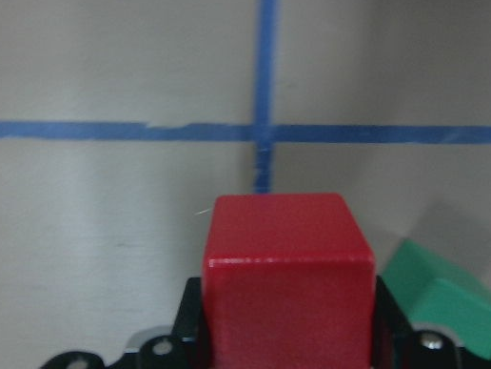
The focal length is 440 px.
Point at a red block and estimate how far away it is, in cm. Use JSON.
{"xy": [288, 261], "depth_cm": 12.6}
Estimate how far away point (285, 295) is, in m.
0.129
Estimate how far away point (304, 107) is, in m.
0.239
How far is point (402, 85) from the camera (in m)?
0.237
